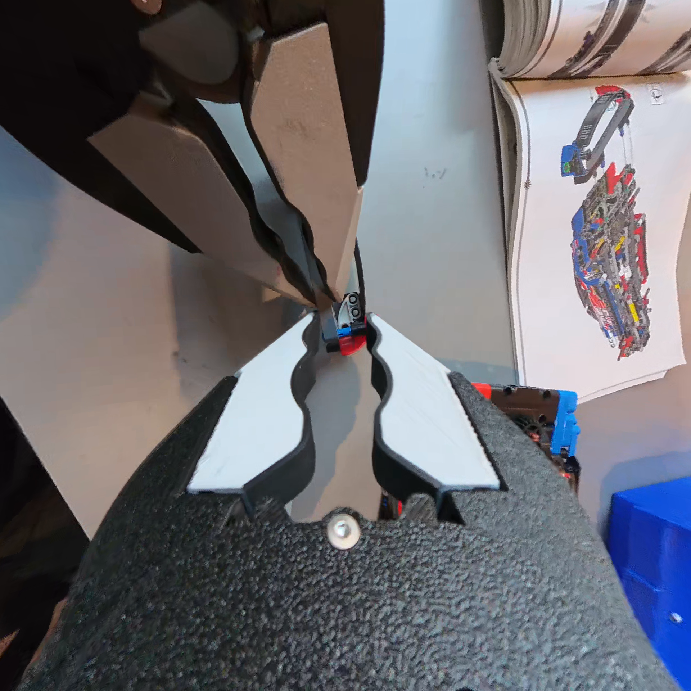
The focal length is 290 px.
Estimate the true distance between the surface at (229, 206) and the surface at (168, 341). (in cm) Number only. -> 10.5
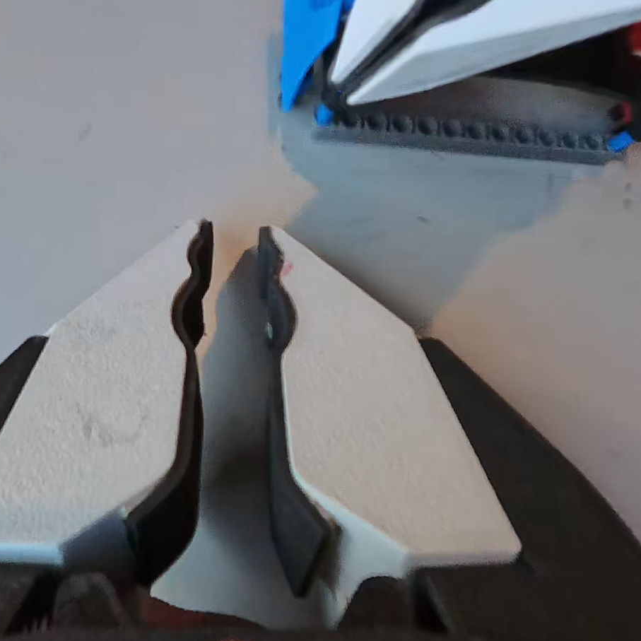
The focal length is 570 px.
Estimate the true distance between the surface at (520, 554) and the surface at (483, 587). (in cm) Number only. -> 0.7
